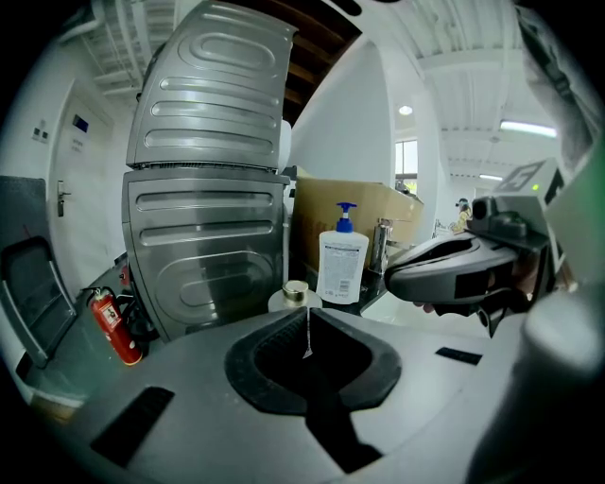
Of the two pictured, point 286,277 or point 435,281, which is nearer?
point 435,281

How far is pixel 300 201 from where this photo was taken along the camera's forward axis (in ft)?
2.410

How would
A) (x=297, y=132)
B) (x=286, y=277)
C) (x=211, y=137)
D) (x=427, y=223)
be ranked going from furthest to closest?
(x=297, y=132)
(x=427, y=223)
(x=286, y=277)
(x=211, y=137)

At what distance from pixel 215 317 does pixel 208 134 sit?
0.578 m

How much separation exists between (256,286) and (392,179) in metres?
1.062

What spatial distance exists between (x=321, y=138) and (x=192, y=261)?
1.483 metres

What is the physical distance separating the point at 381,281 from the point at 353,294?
0.166 m

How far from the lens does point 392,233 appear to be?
487mm

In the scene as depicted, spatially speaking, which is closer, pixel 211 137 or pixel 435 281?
pixel 435 281

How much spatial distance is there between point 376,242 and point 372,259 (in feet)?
0.186

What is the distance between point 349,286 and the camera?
25.5 centimetres

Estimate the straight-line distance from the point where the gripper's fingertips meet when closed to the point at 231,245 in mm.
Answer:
390

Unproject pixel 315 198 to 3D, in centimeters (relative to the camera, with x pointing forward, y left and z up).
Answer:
(63.1, -4.5, 19.4)

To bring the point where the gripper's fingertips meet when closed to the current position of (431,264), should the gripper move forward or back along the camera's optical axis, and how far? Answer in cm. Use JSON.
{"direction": "back", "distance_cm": 2.5}

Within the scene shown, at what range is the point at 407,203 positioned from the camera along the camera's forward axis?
50.1 cm

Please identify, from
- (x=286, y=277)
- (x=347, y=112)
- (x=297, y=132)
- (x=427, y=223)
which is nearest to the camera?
(x=286, y=277)

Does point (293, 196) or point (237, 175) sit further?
point (293, 196)

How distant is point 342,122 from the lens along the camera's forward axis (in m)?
1.025

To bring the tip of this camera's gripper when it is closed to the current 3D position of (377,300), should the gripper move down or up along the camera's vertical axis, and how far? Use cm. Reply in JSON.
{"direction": "down", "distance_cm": 8.4}

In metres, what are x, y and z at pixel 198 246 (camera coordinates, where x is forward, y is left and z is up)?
(0.355, 0.309, -0.016)

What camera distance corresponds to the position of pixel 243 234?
1.422 ft

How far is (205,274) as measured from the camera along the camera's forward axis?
0.381 m

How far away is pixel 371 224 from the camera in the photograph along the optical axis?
456mm

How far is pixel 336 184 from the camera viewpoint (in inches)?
20.88

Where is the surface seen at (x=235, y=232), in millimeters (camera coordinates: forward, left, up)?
(416, 215, 27)

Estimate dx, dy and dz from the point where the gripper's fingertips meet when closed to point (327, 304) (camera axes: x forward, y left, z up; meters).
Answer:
(0.161, -0.037, -0.076)

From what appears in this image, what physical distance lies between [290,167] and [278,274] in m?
0.982
